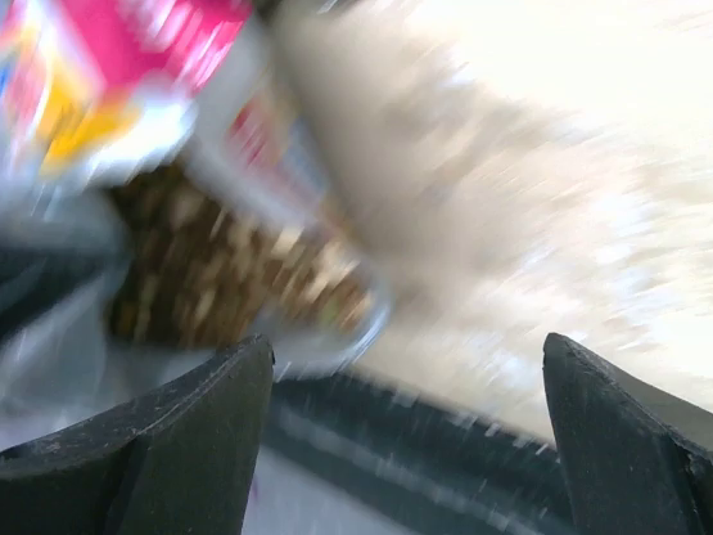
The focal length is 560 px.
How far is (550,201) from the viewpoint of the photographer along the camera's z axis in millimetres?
294

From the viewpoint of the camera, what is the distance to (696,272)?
25.5 centimetres

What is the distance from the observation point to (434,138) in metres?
0.332

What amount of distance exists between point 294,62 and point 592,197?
0.222 meters

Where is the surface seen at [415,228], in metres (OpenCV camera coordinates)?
(0.038, -0.025, 0.354)

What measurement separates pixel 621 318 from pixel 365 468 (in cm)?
23.0

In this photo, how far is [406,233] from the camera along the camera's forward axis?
1.180ft

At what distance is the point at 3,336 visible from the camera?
245mm

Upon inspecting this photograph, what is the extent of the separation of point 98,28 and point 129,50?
0.088 feet

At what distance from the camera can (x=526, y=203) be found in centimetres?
30.3

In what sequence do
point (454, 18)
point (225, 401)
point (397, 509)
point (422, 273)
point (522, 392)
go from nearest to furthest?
1. point (225, 401)
2. point (454, 18)
3. point (522, 392)
4. point (422, 273)
5. point (397, 509)

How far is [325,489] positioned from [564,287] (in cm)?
27.0

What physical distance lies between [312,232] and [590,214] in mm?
145

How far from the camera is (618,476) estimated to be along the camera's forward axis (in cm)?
8.9

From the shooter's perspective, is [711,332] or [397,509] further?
[397,509]

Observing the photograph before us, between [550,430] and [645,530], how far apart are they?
26.1cm

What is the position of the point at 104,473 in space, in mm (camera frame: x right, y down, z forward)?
(-30, 25, 70)

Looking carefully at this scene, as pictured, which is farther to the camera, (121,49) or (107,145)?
(121,49)

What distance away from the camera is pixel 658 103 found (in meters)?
0.251

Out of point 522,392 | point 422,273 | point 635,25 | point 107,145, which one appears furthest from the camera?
point 422,273

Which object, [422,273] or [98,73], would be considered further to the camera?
[422,273]

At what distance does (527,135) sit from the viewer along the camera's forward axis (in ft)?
0.966

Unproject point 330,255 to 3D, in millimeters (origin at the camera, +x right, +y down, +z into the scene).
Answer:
(-13, -6, 295)
